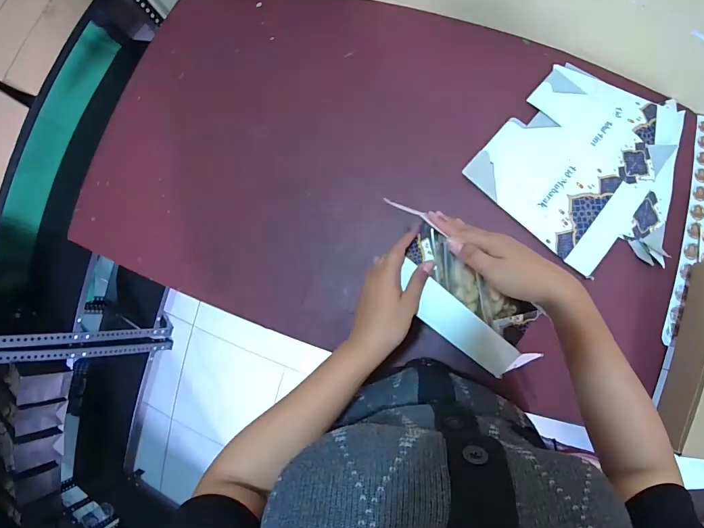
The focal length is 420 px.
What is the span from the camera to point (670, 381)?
48.8 cm

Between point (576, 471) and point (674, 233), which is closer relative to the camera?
point (576, 471)

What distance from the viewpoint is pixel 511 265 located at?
0.394 m

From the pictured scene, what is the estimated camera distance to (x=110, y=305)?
1.437 meters

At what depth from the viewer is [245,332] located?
4.740ft

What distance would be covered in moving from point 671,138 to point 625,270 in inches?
11.28

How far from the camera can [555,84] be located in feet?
2.047

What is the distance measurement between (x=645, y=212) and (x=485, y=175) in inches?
11.54

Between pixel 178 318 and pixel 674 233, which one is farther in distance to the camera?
pixel 178 318

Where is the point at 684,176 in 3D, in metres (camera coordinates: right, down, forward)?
(0.603, -0.167, 0.569)

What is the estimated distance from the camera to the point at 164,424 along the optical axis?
1.480 metres

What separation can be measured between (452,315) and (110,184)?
72.3 centimetres

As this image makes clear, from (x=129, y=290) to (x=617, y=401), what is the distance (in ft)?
5.060

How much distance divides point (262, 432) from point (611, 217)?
603mm

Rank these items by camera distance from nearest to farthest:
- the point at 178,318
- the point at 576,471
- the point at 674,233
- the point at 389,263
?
the point at 576,471
the point at 389,263
the point at 674,233
the point at 178,318

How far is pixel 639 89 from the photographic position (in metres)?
0.593

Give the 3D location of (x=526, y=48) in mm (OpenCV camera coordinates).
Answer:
(313, -407, 649)

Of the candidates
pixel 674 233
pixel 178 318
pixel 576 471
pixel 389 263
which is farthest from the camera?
pixel 178 318

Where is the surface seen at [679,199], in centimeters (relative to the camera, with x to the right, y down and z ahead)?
(58.0, -11.9, 56.6)

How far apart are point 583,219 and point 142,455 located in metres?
1.869

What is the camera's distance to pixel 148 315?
1374 mm

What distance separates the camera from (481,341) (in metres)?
0.456
